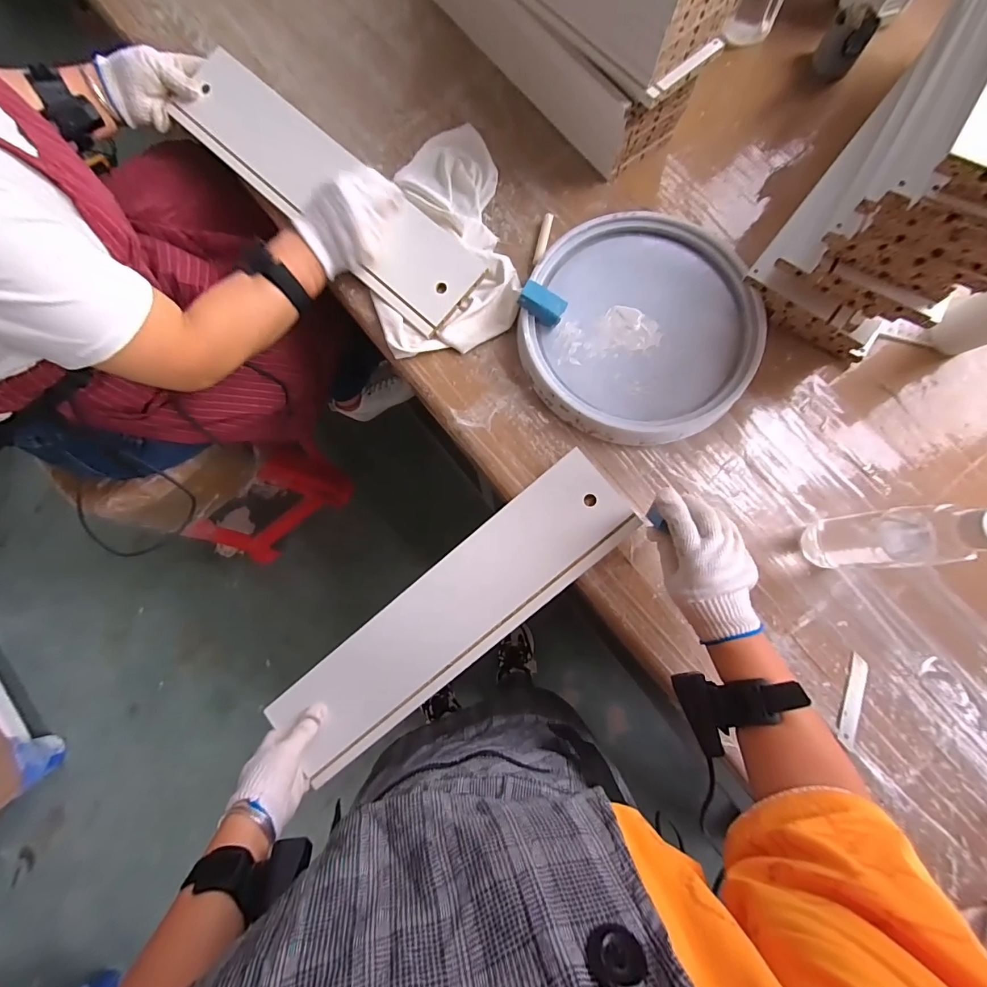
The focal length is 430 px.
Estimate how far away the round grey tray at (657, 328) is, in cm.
55.0
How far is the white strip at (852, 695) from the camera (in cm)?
48.0
